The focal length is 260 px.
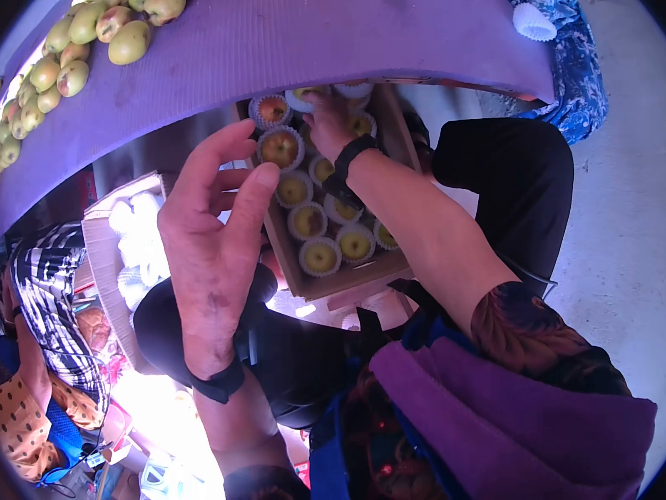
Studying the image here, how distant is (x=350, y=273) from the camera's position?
534 mm

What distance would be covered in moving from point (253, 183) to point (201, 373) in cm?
14.5

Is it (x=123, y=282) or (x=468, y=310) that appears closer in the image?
(x=468, y=310)

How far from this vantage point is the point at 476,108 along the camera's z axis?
654 mm

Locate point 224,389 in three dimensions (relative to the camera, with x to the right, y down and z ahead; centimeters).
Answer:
(-8.8, 11.3, 17.1)

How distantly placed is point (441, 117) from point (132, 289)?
38.05 inches

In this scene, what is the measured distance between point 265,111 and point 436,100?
21.30 inches

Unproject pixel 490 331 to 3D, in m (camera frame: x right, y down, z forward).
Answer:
(0.114, 0.059, 0.154)

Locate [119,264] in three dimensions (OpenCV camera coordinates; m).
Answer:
(-0.540, 0.039, 0.477)

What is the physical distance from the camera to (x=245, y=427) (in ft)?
0.673

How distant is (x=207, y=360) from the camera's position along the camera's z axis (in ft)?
0.505

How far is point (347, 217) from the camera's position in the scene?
1.714ft

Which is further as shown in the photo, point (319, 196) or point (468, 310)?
point (319, 196)

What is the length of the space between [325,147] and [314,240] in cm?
20.7

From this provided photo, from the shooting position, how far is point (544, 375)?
101mm

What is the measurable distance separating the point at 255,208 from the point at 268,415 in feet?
0.778

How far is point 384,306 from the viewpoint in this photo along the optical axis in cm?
69.0

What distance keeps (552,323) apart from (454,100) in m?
0.782

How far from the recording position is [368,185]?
0.968 ft

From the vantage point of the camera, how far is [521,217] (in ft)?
0.792
